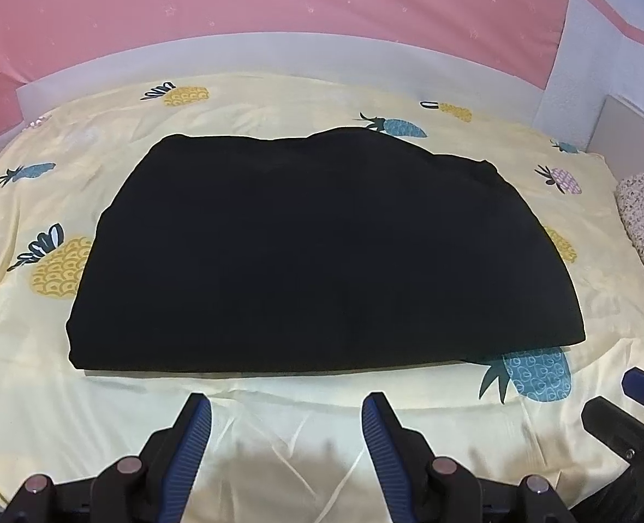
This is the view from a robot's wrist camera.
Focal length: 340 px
Q1. Checking: how far is the surface at (x=104, y=421) from the surface at (x=103, y=335) (cm)?
A1. 7.1

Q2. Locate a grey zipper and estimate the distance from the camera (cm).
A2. Not in view.

Q3. How much distance separates the camera from the large folded garment @ (x=322, y=259) (cm)?
A3. 27.9

Q4. Tell me the distance between the camera and the surface at (x=109, y=301). Report lengths in cm.
A4. 22.5

